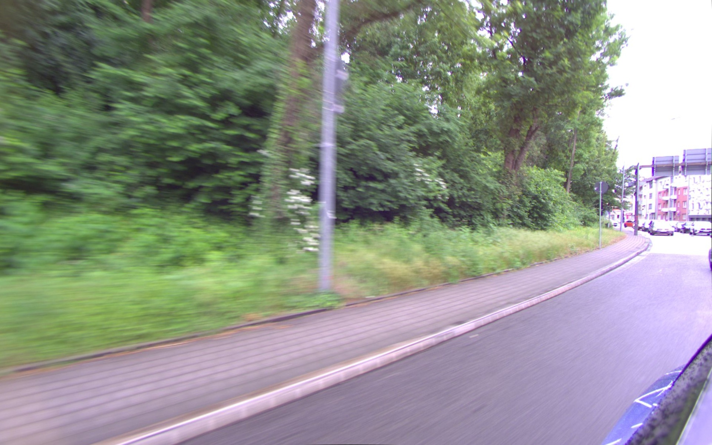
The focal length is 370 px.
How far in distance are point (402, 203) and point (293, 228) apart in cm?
517

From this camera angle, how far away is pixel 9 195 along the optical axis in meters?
7.18

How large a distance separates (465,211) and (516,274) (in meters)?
7.10

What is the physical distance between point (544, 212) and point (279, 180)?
54.6 ft

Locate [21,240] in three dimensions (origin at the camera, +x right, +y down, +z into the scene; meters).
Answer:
(-4.50, 0.29, 5.02)

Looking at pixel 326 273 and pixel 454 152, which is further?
pixel 454 152

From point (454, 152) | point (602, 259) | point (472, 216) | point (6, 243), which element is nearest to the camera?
point (6, 243)

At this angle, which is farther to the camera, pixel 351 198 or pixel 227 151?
pixel 351 198

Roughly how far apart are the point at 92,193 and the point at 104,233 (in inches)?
79.0

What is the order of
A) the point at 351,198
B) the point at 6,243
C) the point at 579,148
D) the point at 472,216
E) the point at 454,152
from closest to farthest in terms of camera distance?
the point at 6,243 → the point at 351,198 → the point at 454,152 → the point at 472,216 → the point at 579,148

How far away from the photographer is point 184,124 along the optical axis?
25.0 feet

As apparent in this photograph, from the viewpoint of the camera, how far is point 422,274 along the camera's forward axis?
727cm

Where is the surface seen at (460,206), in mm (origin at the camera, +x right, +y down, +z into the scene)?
(4926, -517, 16693)

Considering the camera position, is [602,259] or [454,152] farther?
[454,152]

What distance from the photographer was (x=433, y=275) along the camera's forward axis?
744 cm

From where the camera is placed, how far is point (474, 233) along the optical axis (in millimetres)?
13831

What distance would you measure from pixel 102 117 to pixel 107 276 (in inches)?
189

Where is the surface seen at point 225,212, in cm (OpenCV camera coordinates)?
(-326, -15, 953)

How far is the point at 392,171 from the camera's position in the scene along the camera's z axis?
11539mm

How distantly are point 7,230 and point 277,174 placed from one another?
4.32 metres

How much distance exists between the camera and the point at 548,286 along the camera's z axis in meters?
7.82

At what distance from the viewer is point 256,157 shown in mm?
8487

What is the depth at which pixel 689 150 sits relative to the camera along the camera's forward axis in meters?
33.3
